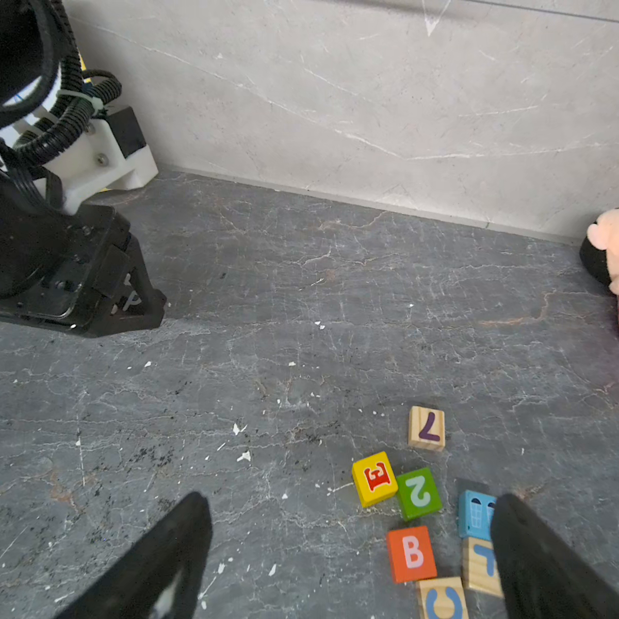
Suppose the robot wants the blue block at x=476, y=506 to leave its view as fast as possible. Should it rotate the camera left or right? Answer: left
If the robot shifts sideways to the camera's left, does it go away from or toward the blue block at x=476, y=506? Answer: away from
